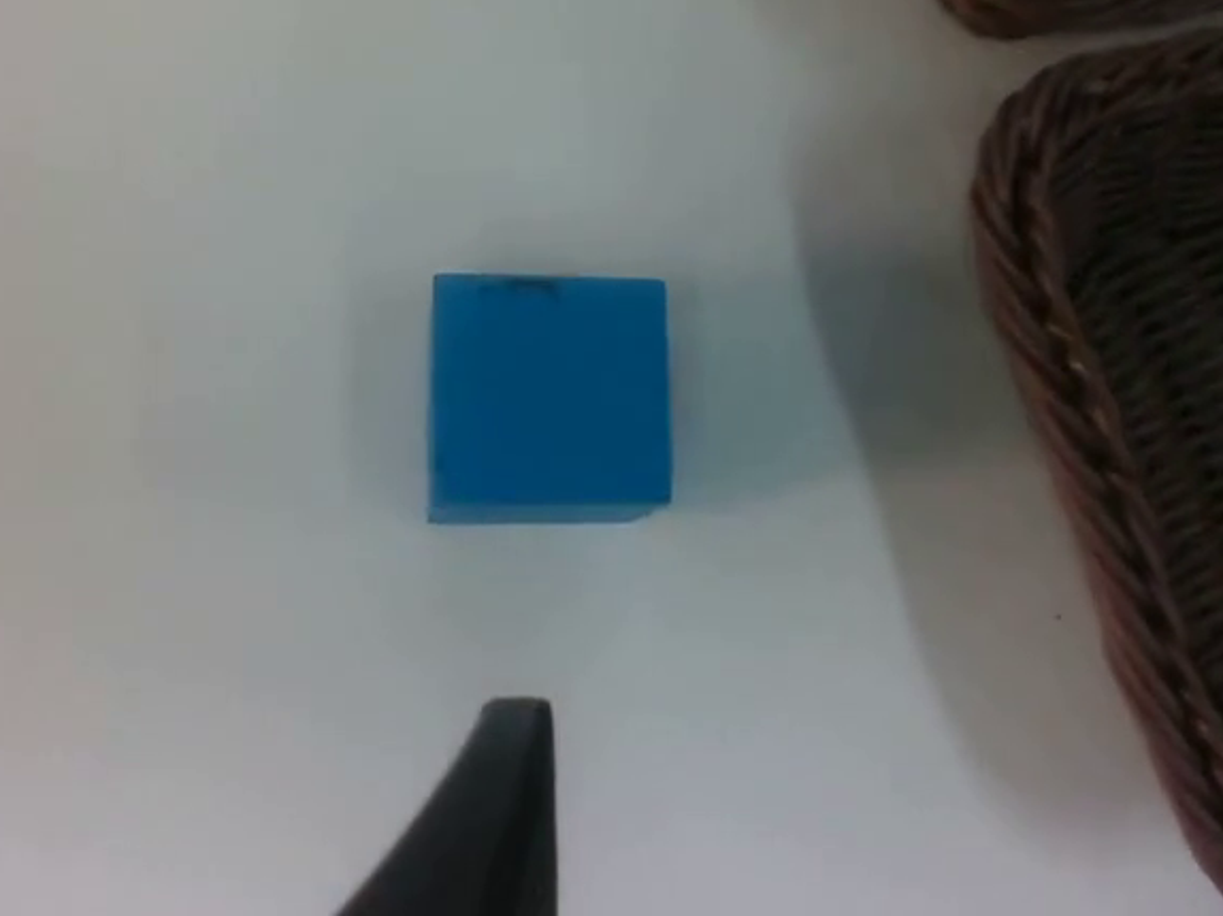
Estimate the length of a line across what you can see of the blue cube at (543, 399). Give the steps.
Real size ≈ 4.9 cm
Opposite edges: (431, 399), (667, 399)
Apparent size = 667 − 431 = 236 px
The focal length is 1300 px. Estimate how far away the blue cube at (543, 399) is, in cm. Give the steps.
Depth = focal length × real size / apparent size = 1300 × 4.9 / 236 = 27.0 cm
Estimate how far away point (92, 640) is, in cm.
29.4
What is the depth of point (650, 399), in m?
0.272
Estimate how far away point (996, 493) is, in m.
0.332
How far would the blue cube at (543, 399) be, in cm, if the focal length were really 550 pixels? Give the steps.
Depth = focal length × real size / apparent size = 550 × 4.9 / 236 = 11.4 cm
